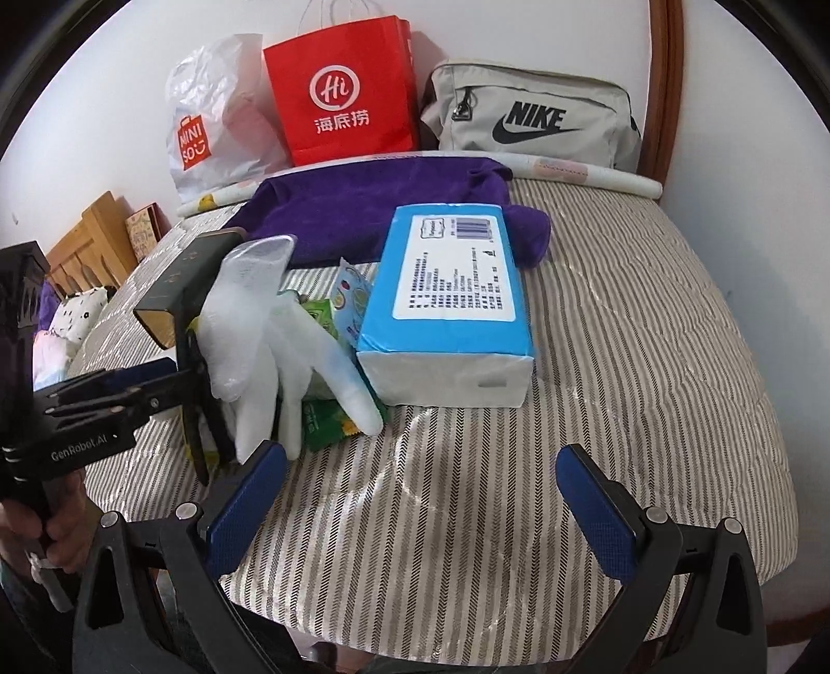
| closer one (the striped mattress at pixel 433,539, the purple cloth at pixel 338,211) | striped mattress |
| width across the blue tissue pack (cm) | 8 |
| the blue tissue pack or the grey Nike pouch farther away | grey Nike pouch |
